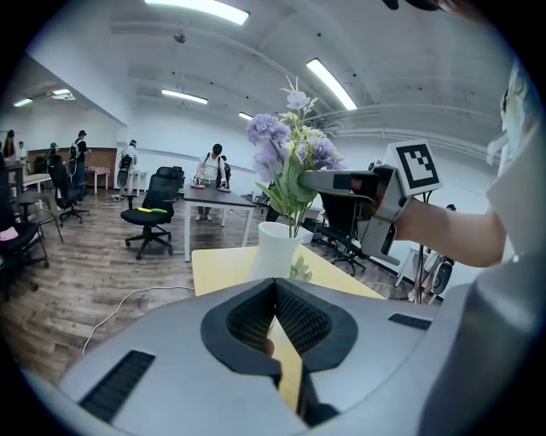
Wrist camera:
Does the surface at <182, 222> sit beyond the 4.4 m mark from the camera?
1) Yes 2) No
2) No
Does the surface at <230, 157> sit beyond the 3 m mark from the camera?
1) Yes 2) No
1) Yes
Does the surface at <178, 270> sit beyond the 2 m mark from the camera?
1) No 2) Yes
1) No
